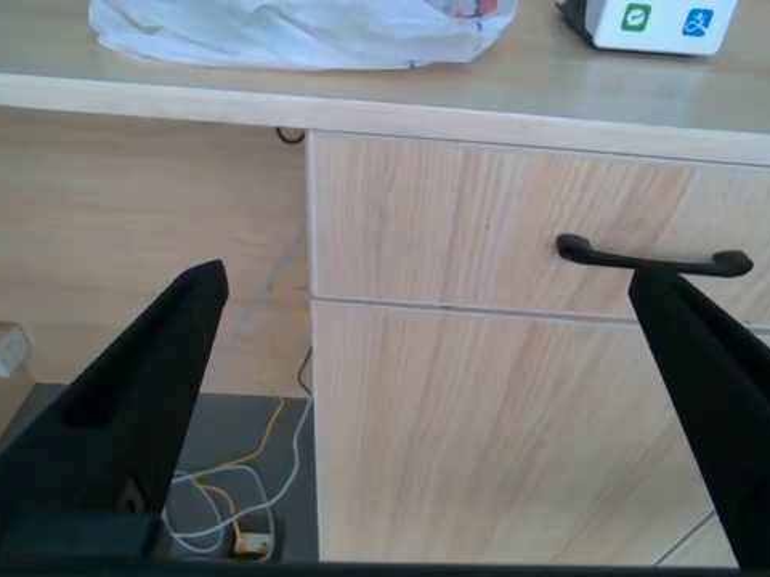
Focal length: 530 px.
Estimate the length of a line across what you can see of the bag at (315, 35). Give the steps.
Physical size ≈ 24.3 cm
Endpoints: (98, 35), (498, 35)
Size in pixels = 498 - 98 = 400 px
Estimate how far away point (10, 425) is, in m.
1.178
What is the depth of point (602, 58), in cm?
35.8
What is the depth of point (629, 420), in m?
0.471
